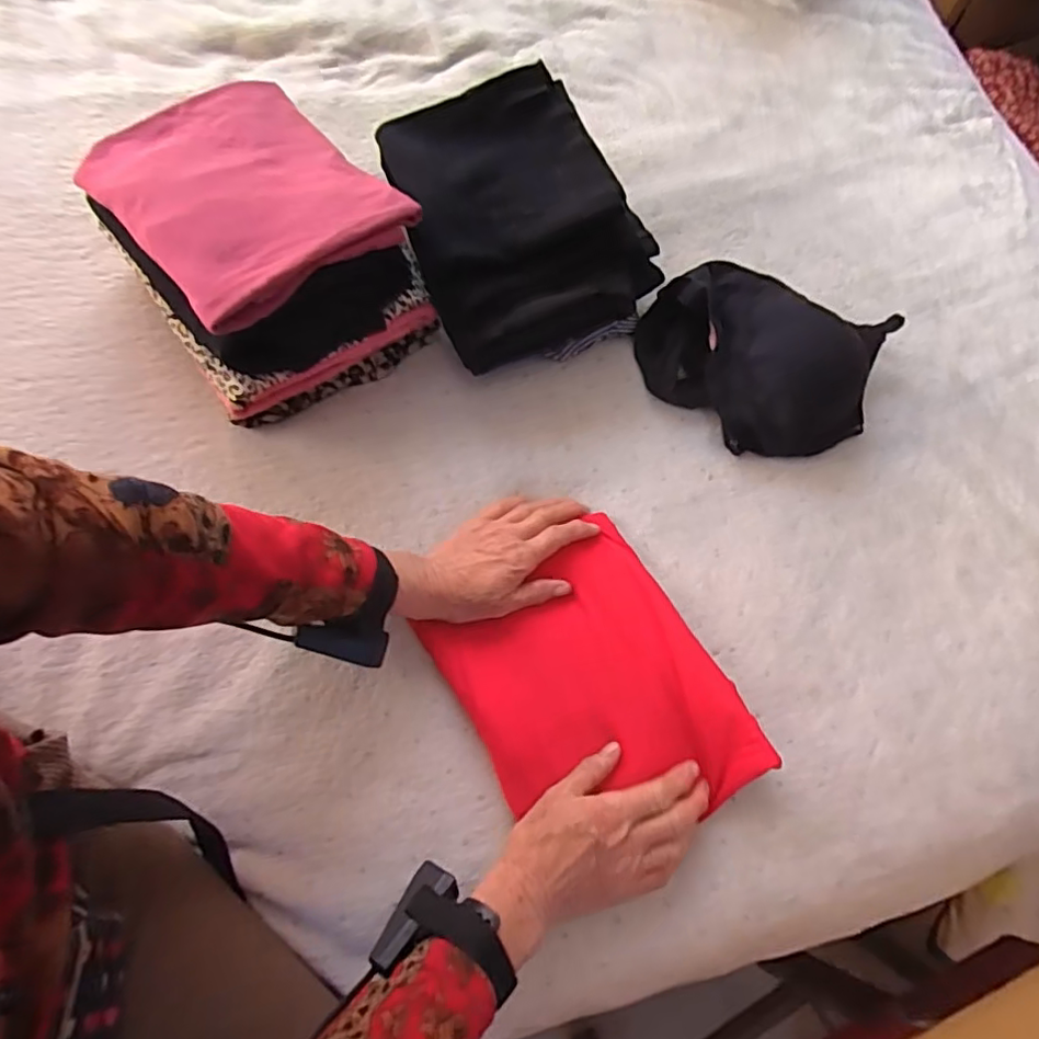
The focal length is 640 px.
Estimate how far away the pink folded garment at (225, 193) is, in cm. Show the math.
Endpoints: (122, 129), (280, 307)
Physical span ~ 19.2 cm
Span in the image = sqrt((280 - 122)**2 + (307 - 129)**2) = 238 px
Depth = focal length * physical span / span in the image = 640 * 19.2 / 238 = 51.6 cm
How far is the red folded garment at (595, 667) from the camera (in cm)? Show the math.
Endpoints: (557, 553), (715, 811)
Physical span ~ 23.5 cm
Span in the image = sqrt((715 - 557)**2 + (811 - 553)**2) = 303 px
Depth = focal length * physical span / span in the image = 640 * 23.5 / 303 = 49.6 cm
